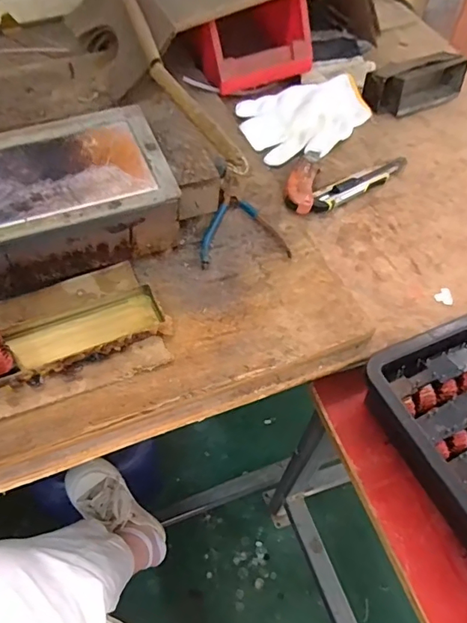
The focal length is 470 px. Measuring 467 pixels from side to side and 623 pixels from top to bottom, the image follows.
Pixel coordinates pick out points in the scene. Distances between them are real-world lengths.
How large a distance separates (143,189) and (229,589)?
2.986ft

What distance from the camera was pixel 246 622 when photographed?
950 millimetres

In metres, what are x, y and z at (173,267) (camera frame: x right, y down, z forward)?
(-0.073, -0.046, 0.568)

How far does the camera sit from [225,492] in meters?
0.99

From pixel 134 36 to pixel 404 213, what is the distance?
442 millimetres

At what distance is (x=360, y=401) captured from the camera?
1.818 feet

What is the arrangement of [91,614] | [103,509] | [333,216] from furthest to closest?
[103,509]
[333,216]
[91,614]

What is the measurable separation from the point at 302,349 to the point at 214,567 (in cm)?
76.5

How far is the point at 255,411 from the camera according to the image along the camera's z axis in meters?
1.25

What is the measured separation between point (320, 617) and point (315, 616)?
0.01 meters

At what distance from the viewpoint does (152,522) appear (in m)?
0.81

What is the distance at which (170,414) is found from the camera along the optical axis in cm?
47.0

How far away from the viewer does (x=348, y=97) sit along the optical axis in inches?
30.99

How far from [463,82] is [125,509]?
0.88 meters

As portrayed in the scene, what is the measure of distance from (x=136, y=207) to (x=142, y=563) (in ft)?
1.88

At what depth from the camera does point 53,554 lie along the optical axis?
46.7 centimetres

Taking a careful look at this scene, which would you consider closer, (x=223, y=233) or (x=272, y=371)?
(x=272, y=371)

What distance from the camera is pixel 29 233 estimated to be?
47.1 cm

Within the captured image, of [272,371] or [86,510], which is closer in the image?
[272,371]

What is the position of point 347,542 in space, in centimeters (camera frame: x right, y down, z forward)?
(26.9, 55.1, 103.8)

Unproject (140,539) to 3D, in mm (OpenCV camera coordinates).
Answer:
(-160, 395, 734)

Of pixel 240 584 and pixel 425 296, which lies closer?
pixel 425 296

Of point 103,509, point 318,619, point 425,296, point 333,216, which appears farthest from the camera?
point 318,619
